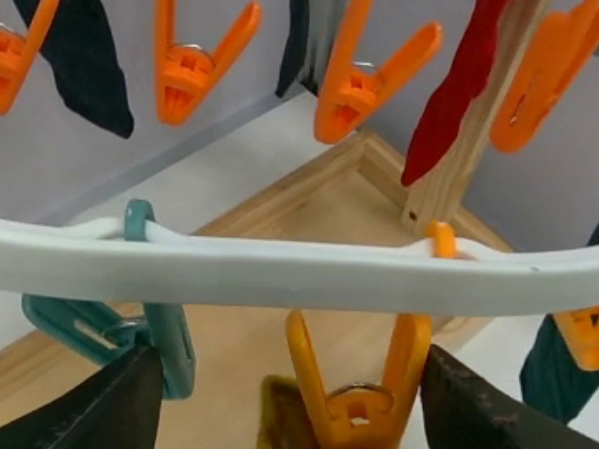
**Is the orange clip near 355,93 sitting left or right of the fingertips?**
Right

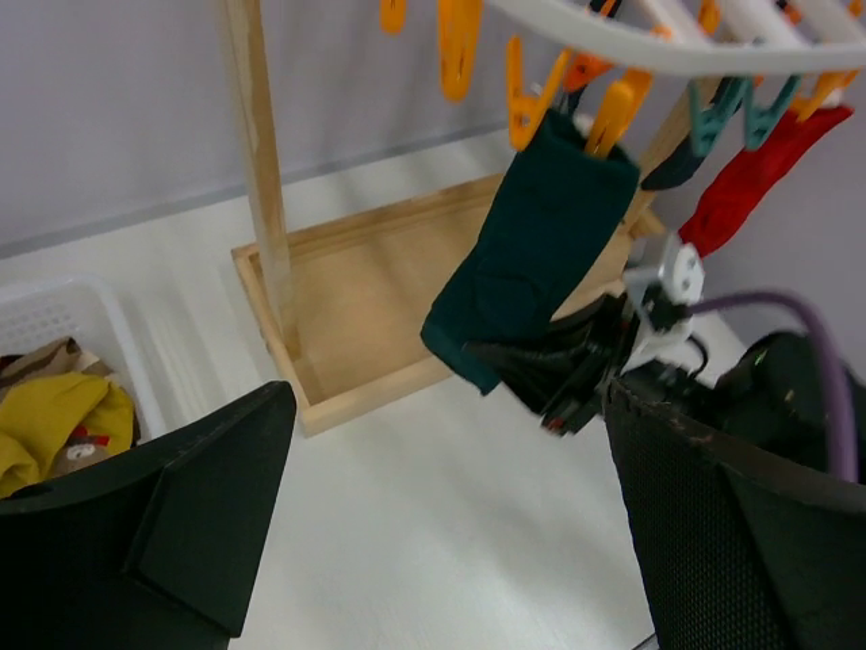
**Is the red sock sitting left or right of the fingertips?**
Right

